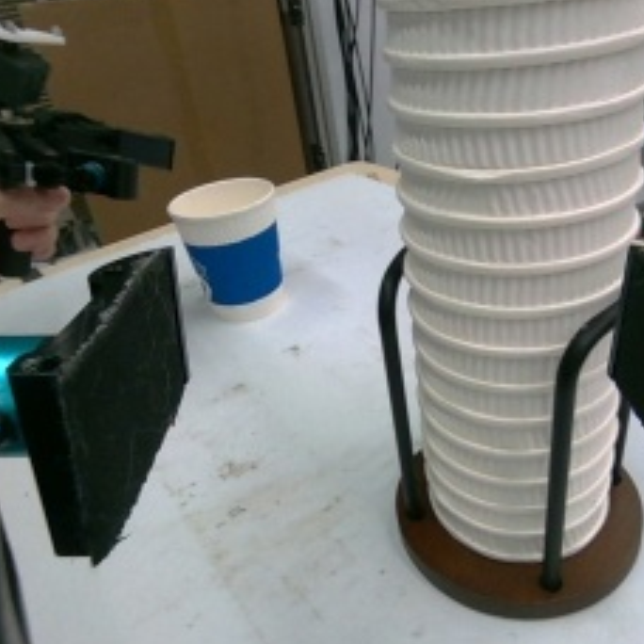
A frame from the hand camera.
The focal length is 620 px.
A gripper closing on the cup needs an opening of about 6 centimetres.
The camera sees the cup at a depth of 45 centimetres.
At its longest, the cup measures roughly 12 centimetres.
